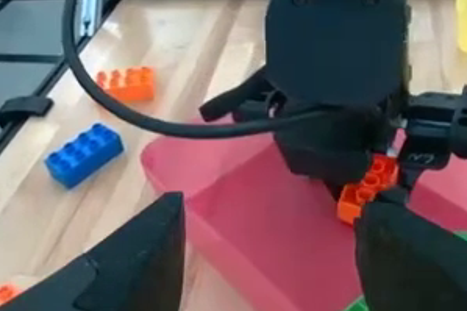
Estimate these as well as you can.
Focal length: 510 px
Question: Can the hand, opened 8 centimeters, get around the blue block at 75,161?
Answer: yes

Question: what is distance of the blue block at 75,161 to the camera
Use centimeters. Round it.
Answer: 45

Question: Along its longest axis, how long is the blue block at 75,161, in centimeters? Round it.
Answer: 7

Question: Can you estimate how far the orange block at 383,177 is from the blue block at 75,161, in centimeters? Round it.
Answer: 26

